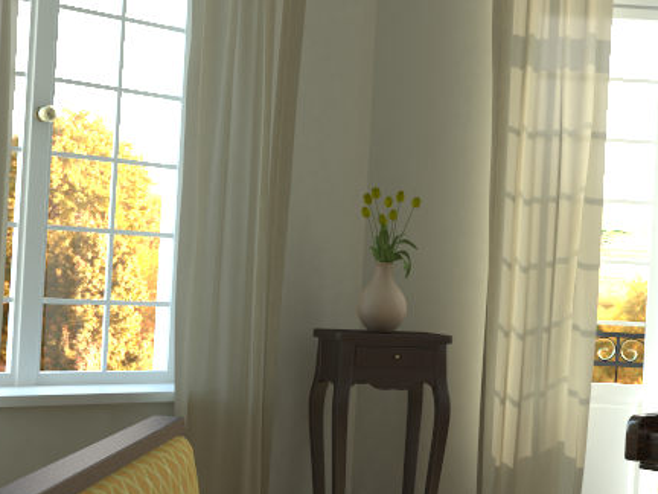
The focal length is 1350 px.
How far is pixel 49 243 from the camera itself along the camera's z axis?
5.49 m

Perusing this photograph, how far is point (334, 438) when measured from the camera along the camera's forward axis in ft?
18.1

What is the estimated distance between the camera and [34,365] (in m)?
5.42

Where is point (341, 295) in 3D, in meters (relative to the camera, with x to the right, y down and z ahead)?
(0.06, 0.21, 6.04)

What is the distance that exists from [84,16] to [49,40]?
208 millimetres

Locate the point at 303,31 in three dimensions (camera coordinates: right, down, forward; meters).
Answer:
(-0.10, -0.92, 5.88)

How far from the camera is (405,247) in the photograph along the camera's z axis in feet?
20.0

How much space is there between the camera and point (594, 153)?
5855 millimetres

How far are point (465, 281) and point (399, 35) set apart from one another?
1146 mm

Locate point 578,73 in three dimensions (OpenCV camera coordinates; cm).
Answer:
(109, -76, 587)

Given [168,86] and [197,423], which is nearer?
[197,423]

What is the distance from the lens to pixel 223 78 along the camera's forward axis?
5.40 m

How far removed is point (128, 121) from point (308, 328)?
1.15m

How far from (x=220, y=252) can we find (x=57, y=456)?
3.22 feet

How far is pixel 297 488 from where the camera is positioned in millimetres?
5899

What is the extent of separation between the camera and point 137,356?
575 centimetres

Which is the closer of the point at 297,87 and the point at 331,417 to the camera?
the point at 297,87

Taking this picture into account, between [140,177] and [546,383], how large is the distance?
1941 mm

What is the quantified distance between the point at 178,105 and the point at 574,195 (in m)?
1.75

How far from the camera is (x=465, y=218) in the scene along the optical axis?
608 cm

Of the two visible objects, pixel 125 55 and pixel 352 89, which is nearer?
pixel 125 55
